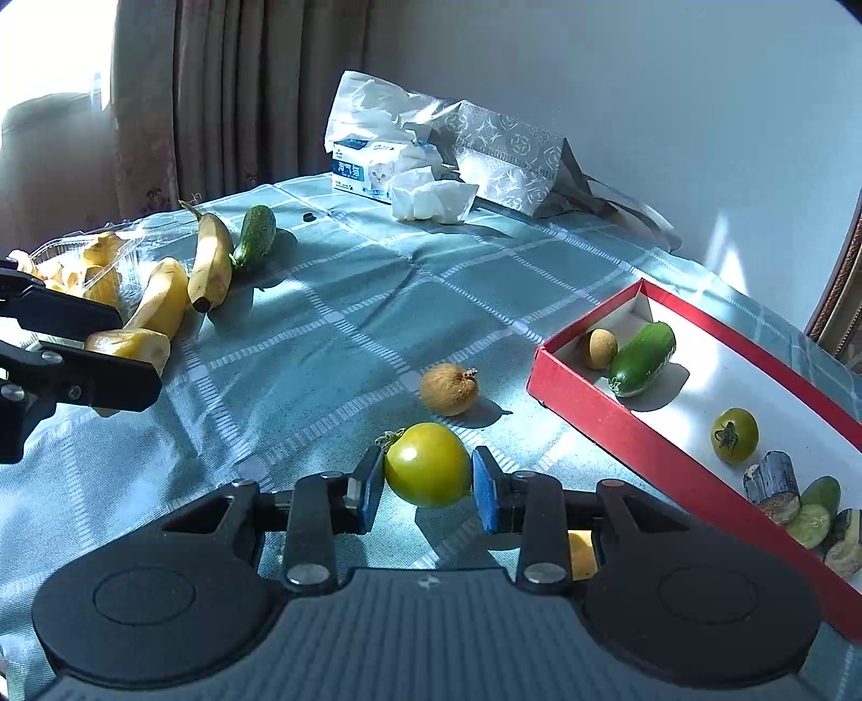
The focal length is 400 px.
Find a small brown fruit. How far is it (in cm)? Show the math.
Pixel: (447, 387)
Endpoints: (419, 390), (478, 390)
Size in pixels = 478 - 419 = 59 px
Physical size ≈ 3.2 cm
Depth = focal length · physical size / size in pixels = 400 · 3.2 / 59 = 21.7 cm
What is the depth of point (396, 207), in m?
0.430
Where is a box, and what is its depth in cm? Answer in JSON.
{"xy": [657, 434], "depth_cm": 17.6}
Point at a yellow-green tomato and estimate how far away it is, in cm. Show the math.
Pixel: (429, 471)
Endpoints: (428, 423), (428, 507)
Size in pixels = 507 - 423 = 84 px
Physical size ≈ 2.9 cm
Depth = focal length · physical size / size in pixels = 400 · 2.9 / 84 = 13.8 cm
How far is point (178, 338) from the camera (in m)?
0.248
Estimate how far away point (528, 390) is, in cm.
23.9
